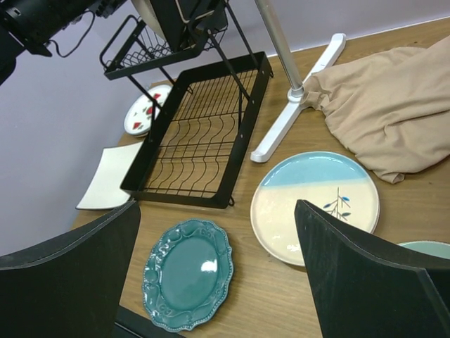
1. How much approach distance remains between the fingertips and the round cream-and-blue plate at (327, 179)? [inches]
approximately 8.3 inches
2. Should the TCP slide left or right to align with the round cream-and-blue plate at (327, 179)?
right
